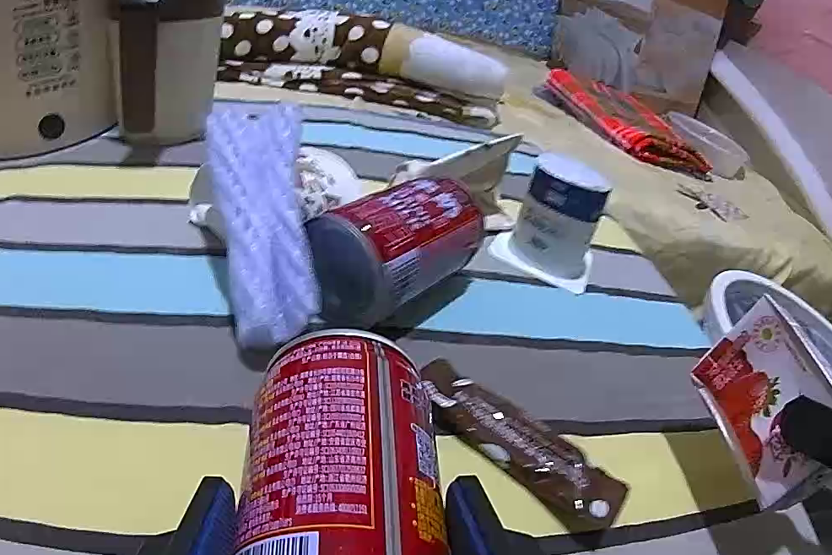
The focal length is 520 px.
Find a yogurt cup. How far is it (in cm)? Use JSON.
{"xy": [560, 214], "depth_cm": 26.0}
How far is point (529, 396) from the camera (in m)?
0.21
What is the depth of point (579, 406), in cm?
21.0
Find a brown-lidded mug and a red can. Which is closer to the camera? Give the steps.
Brown-lidded mug: at (168, 49), depth ≈ 28.4 cm
Red can: at (345, 505), depth ≈ 9.9 cm
Compare the depths: 9.9 < 28.4
Answer: red can
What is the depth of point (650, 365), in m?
0.24
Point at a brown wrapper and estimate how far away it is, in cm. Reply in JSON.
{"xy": [518, 446], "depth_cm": 17.9}
